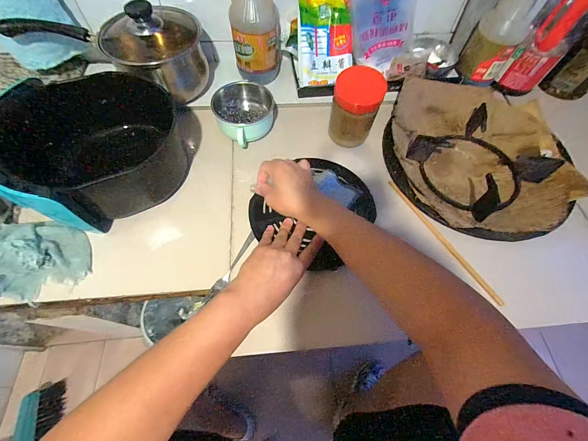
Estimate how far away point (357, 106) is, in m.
0.431
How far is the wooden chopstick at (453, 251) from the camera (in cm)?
42.4
